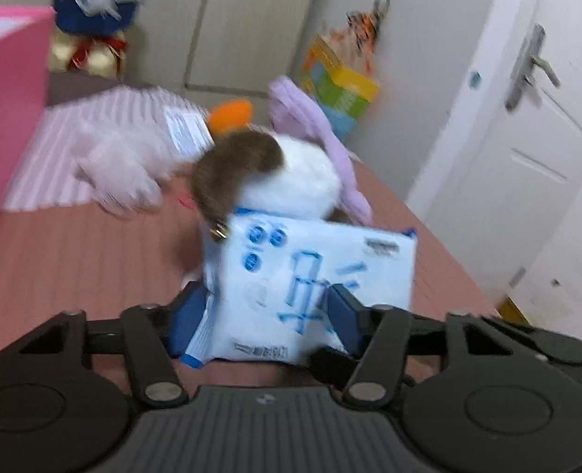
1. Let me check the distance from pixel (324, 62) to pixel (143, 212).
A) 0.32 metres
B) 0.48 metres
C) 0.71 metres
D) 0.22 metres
C
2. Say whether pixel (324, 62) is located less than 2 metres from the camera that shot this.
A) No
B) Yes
B
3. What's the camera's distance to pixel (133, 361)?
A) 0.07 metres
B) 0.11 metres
A
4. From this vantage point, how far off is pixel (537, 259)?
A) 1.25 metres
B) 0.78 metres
A
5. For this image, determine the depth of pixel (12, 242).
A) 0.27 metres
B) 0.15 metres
B
